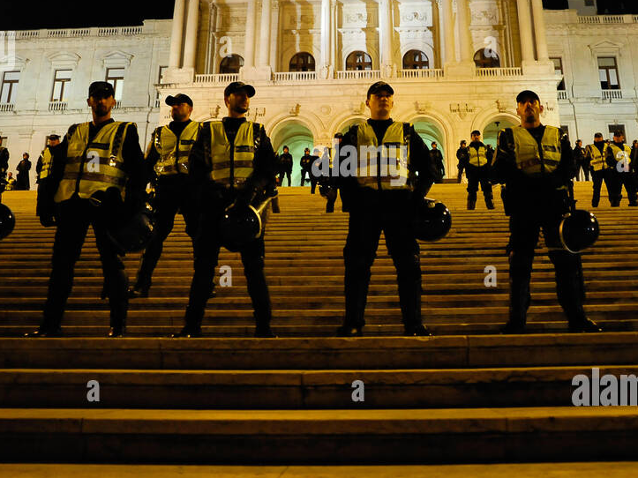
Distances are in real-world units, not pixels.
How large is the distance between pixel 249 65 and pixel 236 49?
4792 mm

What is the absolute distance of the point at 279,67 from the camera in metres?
33.9

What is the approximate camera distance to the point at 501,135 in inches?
189

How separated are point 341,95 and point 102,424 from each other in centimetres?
2780

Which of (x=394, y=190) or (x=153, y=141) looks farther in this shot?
(x=153, y=141)

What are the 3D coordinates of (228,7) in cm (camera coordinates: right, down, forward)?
(-589, -1516, 3545)

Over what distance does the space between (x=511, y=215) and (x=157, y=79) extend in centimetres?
3588

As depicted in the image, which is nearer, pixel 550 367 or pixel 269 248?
pixel 550 367

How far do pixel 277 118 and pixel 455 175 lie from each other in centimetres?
991

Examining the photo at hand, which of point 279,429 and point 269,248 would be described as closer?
point 279,429

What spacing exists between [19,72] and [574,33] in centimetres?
3697

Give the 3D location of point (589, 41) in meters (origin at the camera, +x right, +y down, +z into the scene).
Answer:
(17.68, -12.86, 33.83)

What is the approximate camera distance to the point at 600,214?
10696mm

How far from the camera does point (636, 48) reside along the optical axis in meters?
33.4

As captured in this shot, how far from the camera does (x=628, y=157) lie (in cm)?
1362

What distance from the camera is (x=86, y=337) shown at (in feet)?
14.3

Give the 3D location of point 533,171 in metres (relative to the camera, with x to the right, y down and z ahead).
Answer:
(1.90, -0.60, 4.69)

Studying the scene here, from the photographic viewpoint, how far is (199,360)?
3.83 meters

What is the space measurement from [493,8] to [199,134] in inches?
1370

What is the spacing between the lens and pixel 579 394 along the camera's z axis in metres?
3.16

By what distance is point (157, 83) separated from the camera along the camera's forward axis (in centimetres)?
3378

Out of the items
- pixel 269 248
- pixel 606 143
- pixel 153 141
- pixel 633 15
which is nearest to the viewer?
pixel 153 141

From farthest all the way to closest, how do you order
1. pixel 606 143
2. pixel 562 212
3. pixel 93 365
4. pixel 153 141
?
pixel 606 143 → pixel 153 141 → pixel 562 212 → pixel 93 365
